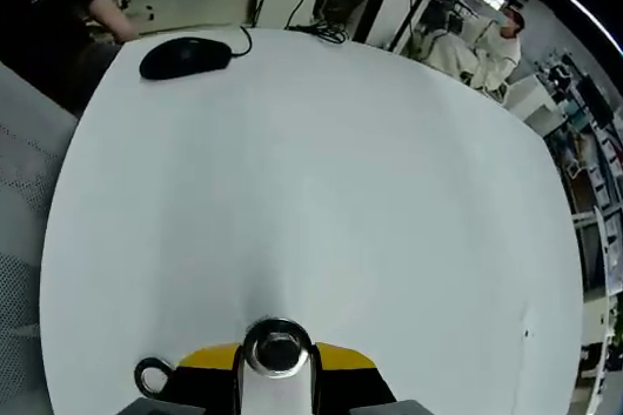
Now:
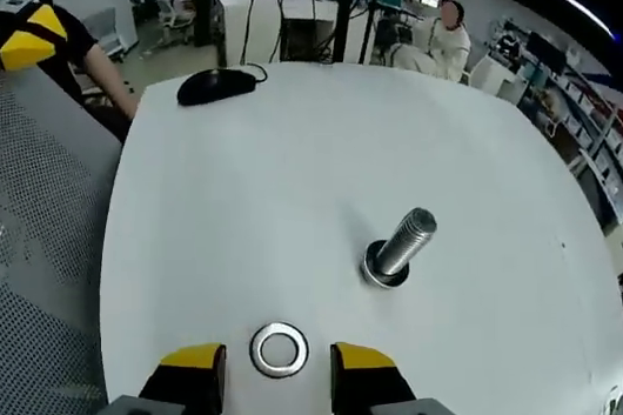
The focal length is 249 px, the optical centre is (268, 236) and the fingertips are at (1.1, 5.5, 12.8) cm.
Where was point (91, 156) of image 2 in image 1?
[43, 135]
